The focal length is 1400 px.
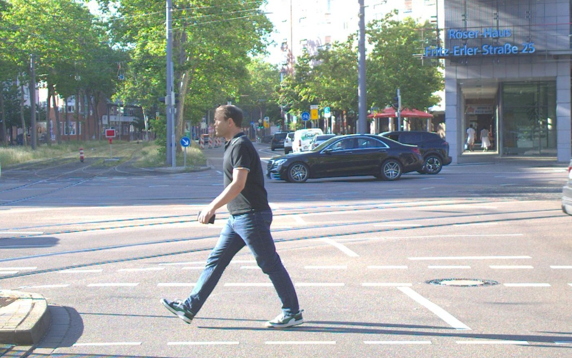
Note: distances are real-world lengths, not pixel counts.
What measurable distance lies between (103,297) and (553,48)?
50859 millimetres

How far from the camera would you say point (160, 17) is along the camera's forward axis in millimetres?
76461

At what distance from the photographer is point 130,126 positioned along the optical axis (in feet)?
261

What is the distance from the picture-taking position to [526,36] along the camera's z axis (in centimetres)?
6279

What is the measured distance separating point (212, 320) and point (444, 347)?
202 centimetres

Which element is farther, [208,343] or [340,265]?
[340,265]

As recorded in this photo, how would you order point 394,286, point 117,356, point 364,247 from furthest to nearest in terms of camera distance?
point 364,247 > point 394,286 > point 117,356

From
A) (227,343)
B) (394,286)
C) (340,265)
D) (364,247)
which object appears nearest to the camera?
(227,343)

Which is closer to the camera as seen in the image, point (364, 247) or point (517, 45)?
point (364, 247)

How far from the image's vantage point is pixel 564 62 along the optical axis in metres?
62.6

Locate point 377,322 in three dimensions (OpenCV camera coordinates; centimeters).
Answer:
(75, 117, 1151)

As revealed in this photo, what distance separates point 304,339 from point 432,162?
34.8 metres

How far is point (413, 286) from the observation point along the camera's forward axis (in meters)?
14.2

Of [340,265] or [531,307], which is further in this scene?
[340,265]

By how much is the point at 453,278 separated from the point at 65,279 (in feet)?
13.9

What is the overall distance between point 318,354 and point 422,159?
116 feet

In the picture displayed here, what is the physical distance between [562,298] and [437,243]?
19.5ft

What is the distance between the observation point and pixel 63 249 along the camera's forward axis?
63.4 ft

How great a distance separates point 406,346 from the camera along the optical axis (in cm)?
1019

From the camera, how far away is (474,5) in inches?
2526

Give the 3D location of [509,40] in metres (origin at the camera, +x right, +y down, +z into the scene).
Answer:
(10.15, -6.21, 63.17)

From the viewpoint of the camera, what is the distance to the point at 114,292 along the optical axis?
13751mm

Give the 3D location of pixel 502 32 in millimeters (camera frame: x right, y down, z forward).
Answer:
(9644, -6507, 62235)
